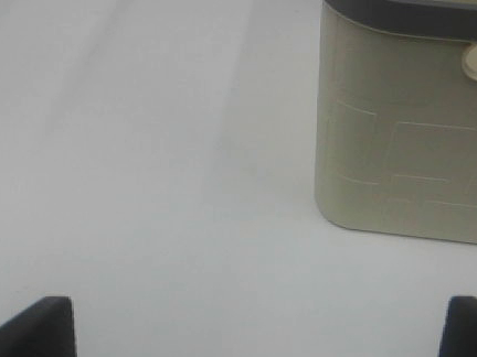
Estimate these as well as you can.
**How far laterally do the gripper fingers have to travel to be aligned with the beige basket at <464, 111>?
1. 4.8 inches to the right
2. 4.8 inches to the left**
1

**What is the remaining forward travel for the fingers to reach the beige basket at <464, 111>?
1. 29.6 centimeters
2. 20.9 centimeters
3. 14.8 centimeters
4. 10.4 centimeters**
2

